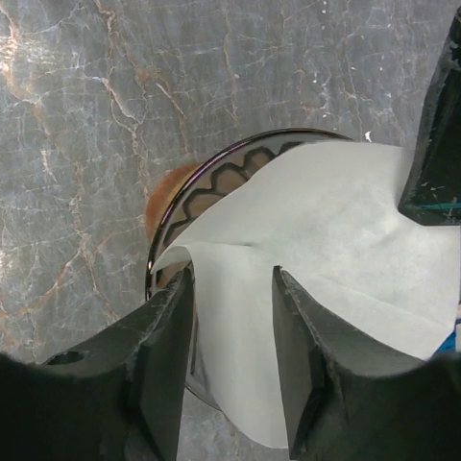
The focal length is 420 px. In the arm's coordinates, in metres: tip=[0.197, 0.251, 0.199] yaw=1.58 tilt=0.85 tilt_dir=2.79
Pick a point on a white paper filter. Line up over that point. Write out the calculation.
White paper filter: pixel (310, 220)
Going straight down, the gripper lands at: (230, 277)
Gap right in the image ≈ 0.028 m
Gap up in the image ≈ 0.020 m
Image right, in the arm's axes = (cos(yaw), sin(yaw)) = (cos(1.58), sin(1.58)) = (-0.009, 1.000)
Image up, in the arm's axes = (-sin(yaw), cos(yaw)) = (-1.000, -0.009)
Move = gap right · image right + gap up · image up = 0.028 · (-0.009, 1.000) + 0.020 · (-1.000, -0.009) = (-0.020, 0.028) m
Goal = tip + move = (0.197, 0.251) + (-0.020, 0.028) = (0.177, 0.279) m
Distance to move = √((-0.020)² + 0.028²) = 0.034 m
Lined up to begin with (within 0.02 m)? 0.034 ≥ 0.02, so no
